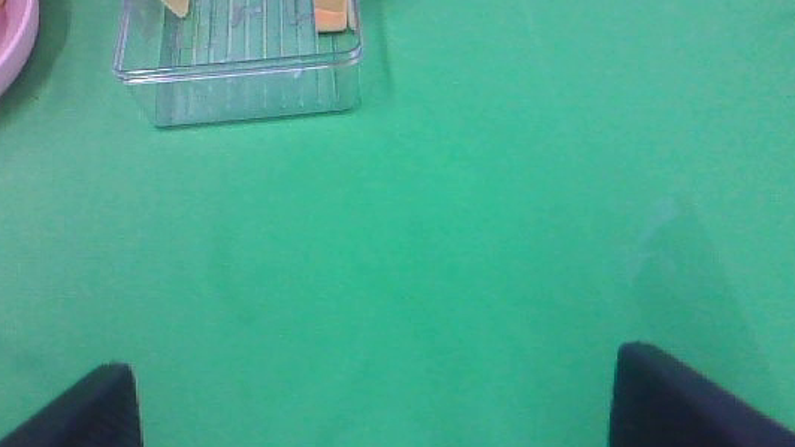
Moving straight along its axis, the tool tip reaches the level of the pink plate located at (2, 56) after 341mm.
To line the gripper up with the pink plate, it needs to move 201mm left.
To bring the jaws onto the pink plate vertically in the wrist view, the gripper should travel 1mm up.
